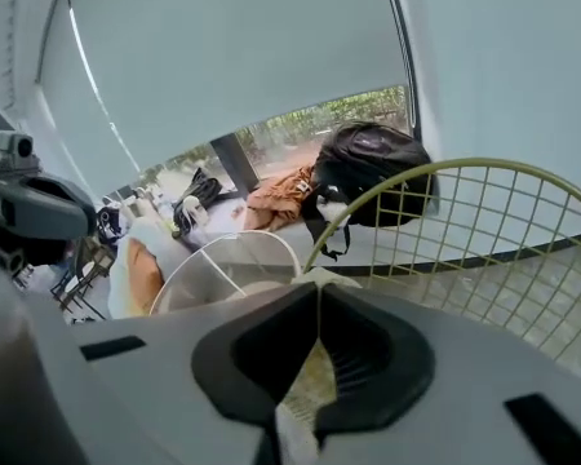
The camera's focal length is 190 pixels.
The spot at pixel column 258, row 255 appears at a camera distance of 87.6 cm.
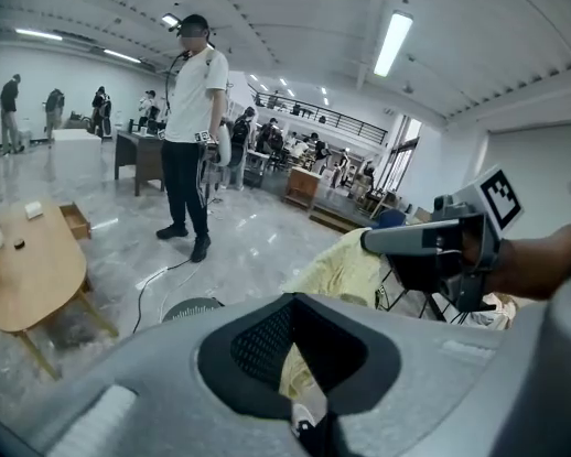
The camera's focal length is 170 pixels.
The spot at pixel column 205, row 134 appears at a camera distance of 99.0 cm.
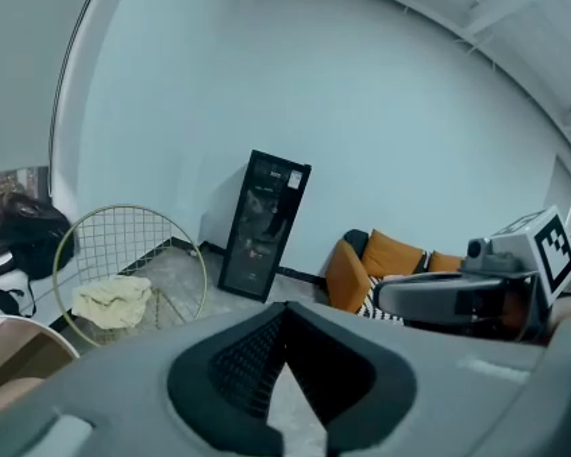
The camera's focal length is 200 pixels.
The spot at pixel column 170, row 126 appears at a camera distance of 117.4 cm.
